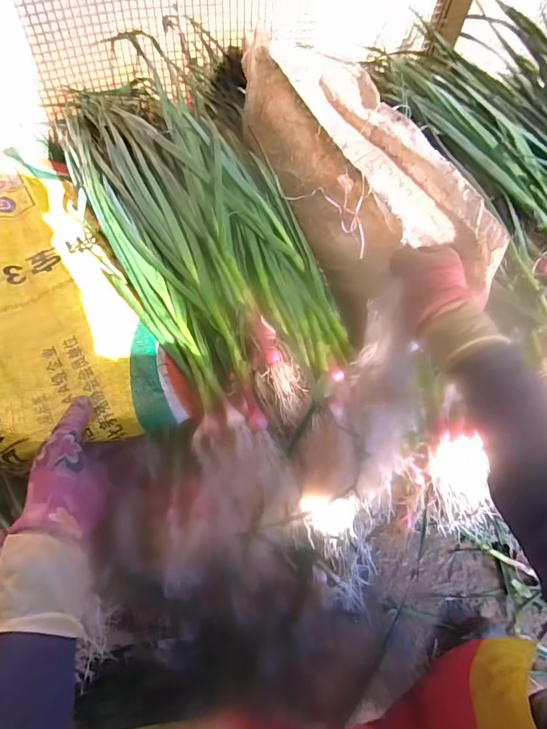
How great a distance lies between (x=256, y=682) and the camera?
1.914 ft

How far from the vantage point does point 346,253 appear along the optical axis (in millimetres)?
465

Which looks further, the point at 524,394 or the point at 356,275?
the point at 356,275

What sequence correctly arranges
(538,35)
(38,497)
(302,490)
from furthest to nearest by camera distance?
(538,35) > (302,490) > (38,497)

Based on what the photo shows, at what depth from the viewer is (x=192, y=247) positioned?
1.461ft

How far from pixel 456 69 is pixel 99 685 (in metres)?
1.03

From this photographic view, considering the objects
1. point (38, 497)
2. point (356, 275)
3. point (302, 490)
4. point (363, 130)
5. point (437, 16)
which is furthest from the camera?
point (437, 16)

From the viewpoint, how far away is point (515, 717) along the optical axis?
1.094 ft

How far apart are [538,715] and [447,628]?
0.32 m

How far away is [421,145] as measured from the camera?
0.46 m

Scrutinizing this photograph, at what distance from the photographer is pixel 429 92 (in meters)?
0.59

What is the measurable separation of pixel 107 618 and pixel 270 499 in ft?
0.66

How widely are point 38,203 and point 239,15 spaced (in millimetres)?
430

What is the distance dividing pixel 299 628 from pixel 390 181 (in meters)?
0.59

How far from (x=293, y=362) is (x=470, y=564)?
502 mm

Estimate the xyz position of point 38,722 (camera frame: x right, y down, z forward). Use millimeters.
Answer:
(-141, 215, 254)

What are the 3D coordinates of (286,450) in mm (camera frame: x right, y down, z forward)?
(12, 79, 386)

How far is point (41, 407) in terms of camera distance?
1.332 feet

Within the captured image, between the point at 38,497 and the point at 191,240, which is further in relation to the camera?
the point at 191,240

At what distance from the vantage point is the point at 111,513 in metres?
0.41

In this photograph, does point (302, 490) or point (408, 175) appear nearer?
point (302, 490)

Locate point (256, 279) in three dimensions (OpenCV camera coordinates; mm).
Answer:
(-18, -88, 436)

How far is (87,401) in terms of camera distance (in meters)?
0.40
